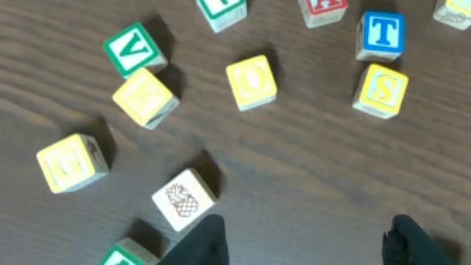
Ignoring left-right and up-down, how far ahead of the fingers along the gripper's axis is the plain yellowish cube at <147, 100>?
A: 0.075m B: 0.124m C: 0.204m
C
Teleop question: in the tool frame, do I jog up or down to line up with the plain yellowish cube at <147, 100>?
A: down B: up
A
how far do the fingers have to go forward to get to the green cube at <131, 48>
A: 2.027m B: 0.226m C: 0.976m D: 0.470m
B
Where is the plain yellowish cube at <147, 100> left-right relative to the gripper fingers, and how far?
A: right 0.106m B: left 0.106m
B
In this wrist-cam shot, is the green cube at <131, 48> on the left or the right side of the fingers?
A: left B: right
A
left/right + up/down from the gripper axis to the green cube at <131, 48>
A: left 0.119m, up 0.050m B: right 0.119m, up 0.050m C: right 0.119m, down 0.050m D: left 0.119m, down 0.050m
D
